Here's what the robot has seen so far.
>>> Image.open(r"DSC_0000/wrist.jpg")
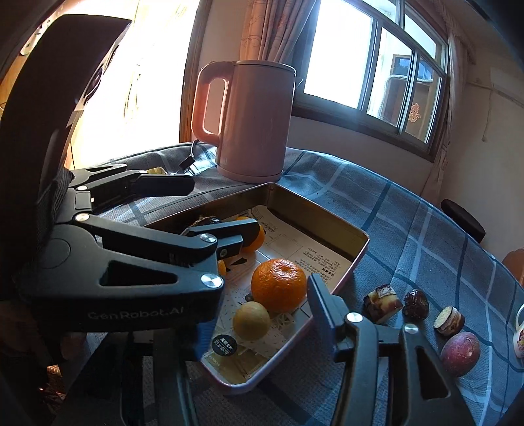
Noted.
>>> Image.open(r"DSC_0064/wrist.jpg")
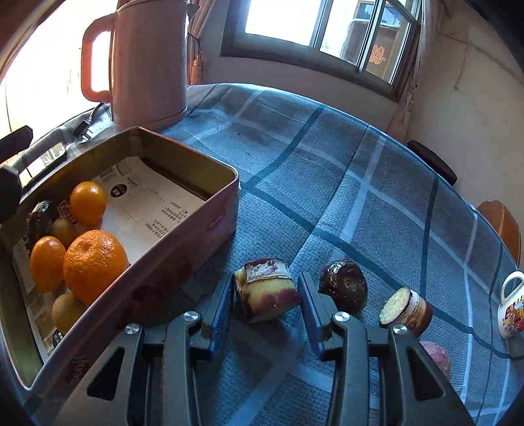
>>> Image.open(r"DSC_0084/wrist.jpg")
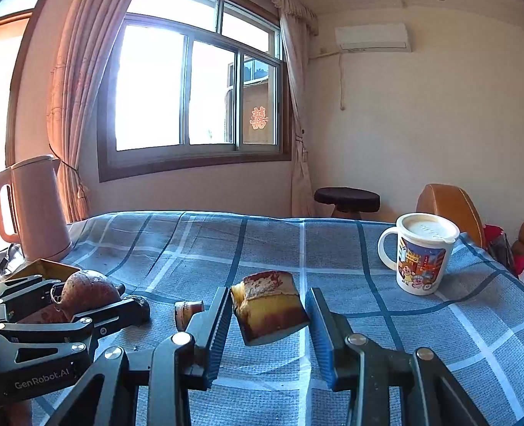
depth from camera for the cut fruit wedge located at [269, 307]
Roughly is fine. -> 9 cm
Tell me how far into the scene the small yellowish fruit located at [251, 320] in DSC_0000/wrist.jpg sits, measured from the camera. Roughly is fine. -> 13 cm
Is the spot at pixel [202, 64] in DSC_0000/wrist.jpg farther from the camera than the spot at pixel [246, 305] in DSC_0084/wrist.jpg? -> Yes
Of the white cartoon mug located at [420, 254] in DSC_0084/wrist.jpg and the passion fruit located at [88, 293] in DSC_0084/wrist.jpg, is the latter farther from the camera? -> No
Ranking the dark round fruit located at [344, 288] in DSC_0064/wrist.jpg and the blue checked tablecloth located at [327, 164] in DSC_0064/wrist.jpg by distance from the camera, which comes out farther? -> The blue checked tablecloth
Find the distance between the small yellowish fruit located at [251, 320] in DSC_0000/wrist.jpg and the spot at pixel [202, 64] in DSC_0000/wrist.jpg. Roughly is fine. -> 108 cm
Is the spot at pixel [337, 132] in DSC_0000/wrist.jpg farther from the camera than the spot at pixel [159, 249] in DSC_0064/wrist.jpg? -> Yes
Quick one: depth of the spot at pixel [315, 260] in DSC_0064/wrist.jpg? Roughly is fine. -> 15 cm
